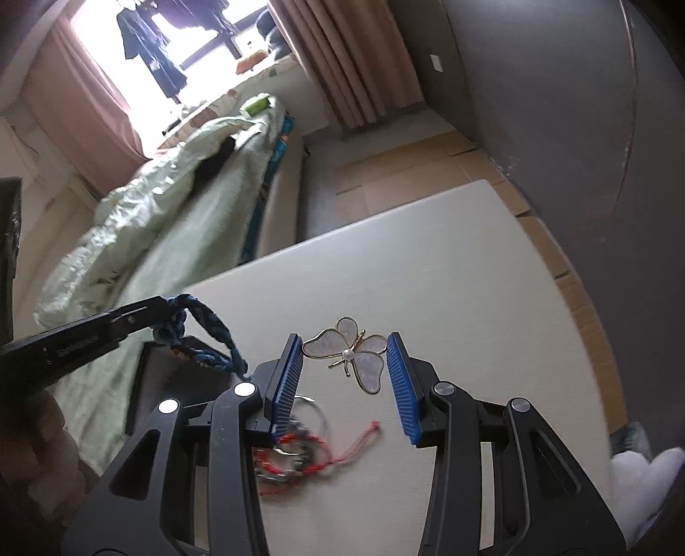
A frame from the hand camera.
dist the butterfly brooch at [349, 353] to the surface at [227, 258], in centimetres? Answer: 45.9 cm.
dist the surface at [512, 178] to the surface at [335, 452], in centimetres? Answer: 97.6 cm.
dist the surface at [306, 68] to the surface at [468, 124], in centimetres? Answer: 89.6 cm.
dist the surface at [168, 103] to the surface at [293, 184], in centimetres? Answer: 214.3 cm.
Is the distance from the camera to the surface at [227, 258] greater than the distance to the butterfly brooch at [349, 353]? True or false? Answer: True.
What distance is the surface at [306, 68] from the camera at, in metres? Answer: 1.105 m.
